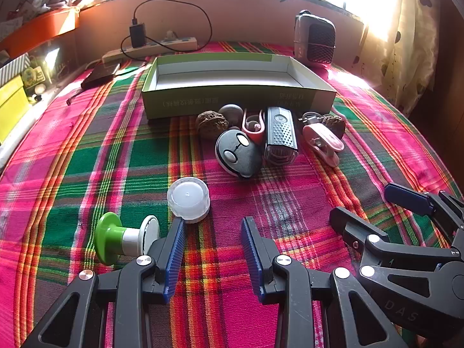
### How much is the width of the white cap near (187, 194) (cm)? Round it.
Around 3 cm, I'd say.

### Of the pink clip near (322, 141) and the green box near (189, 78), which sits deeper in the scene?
the green box

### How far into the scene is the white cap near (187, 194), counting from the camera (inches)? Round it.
Its depth is about 5 in.

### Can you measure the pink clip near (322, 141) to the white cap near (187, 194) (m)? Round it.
Best guess: 0.13 m.

